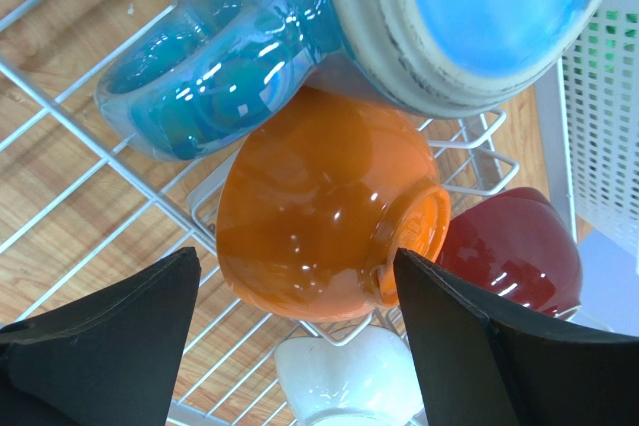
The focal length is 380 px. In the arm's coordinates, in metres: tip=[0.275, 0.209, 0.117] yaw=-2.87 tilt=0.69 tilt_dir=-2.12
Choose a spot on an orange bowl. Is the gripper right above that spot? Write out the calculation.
Orange bowl: at (316, 213)
Spot straight below the gripper: (297, 255)
Error right in the picture ≈ 0.002 m
Error up in the picture ≈ 0.021 m
Picture right, in the arm's axes = (cos(yaw), sin(yaw)) = (cos(-2.87), sin(-2.87)) = (-0.963, -0.268)
Picture up, in the arm's axes = (-sin(yaw), cos(yaw)) = (0.268, -0.963)
Move = error right * picture right + error up * picture up = 0.002 * (-0.963, -0.268) + 0.021 * (0.268, -0.963) = (0.004, -0.021) m
New position = tip + move = (0.275, 0.209) + (0.004, -0.021) = (0.279, 0.188) m
Length of the move = sqrt(0.004^2 + (-0.021)^2) = 0.021 m
Lined up (within 0.02 m)? 0.021 >= 0.02, so no
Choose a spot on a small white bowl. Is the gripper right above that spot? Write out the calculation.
Small white bowl: at (352, 386)
Spot straight below the gripper: (297, 255)
Error right in the picture ≈ 0.035 m
Error up in the picture ≈ -0.096 m
Picture right, in the arm's axes = (cos(yaw), sin(yaw)) = (cos(-2.87), sin(-2.87)) = (-0.963, -0.268)
Picture up, in the arm's axes = (-sin(yaw), cos(yaw)) = (0.268, -0.963)
Move = error right * picture right + error up * picture up = 0.035 * (-0.963, -0.268) + (-0.096) * (0.268, -0.963) = (-0.059, 0.083) m
New position = tip + move = (0.275, 0.209) + (-0.059, 0.083) = (0.216, 0.292) m
Length of the move = sqrt((-0.059)^2 + 0.083^2) = 0.102 m
Lined up (within 0.02 m)? 0.102 >= 0.02, so no
